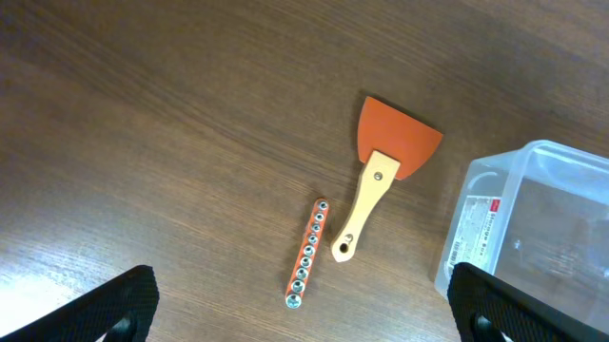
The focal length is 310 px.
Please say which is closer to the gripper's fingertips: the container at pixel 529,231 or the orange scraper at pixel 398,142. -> The orange scraper
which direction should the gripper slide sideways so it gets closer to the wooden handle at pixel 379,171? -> Right
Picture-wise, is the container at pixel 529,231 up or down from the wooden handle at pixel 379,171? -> Down
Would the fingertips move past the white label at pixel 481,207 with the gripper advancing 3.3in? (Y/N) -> N
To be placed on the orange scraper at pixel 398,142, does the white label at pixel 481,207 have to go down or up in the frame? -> Up
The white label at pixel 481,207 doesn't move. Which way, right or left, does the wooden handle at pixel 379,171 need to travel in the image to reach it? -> Right
